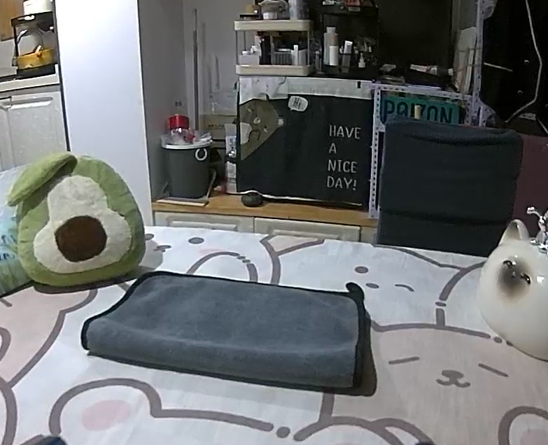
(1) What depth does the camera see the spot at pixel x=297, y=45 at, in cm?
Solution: 225.5
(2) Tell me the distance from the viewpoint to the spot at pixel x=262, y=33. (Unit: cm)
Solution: 227.9
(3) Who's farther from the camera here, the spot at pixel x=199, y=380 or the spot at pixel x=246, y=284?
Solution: spot at pixel x=246, y=284
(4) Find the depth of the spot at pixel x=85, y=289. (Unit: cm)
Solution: 66.0
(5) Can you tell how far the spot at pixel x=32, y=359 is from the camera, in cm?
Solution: 51.2
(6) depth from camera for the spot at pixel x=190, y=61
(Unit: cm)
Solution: 261.5
